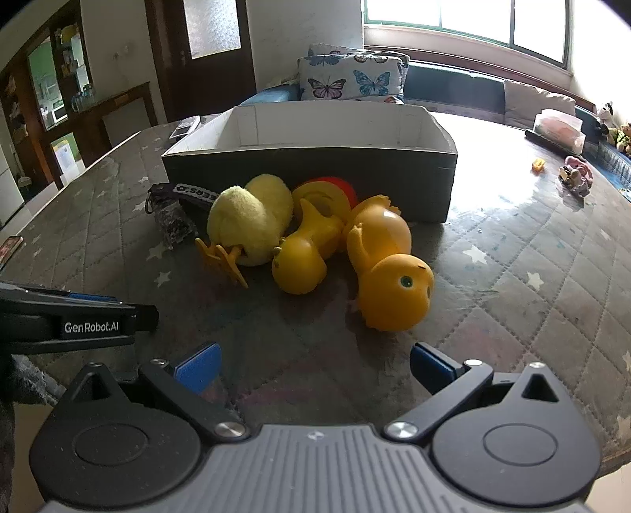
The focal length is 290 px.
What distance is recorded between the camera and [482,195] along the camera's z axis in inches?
11.50

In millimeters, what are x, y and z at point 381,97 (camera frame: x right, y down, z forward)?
(383, -972, 1400)

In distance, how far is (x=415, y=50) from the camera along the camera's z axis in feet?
5.272

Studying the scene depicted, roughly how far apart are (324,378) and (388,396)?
0.125ft

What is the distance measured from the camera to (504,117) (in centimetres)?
144.2

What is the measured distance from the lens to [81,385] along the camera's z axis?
60 mm

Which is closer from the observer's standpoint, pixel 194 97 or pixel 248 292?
pixel 248 292

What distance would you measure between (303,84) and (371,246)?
5.538 feet

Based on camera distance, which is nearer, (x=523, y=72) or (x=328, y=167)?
(x=328, y=167)

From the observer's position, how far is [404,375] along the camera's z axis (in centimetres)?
15.8

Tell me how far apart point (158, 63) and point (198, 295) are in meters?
2.571

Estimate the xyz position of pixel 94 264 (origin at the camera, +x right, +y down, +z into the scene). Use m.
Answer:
(-0.234, -0.008, 0.251)

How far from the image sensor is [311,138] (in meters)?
0.395

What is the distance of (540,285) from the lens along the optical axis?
0.192 meters

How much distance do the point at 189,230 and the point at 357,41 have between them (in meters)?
1.982

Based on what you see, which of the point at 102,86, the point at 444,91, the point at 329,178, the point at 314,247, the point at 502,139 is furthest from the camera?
the point at 102,86

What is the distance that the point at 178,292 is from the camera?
0.215 meters

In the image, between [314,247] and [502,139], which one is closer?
[314,247]

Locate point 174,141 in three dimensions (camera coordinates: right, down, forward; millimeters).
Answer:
(-279, -263, 504)

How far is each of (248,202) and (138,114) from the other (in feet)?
8.966

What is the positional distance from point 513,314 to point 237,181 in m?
0.257

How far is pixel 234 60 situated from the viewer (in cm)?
180.3

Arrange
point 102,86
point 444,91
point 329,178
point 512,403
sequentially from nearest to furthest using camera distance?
point 512,403
point 329,178
point 444,91
point 102,86
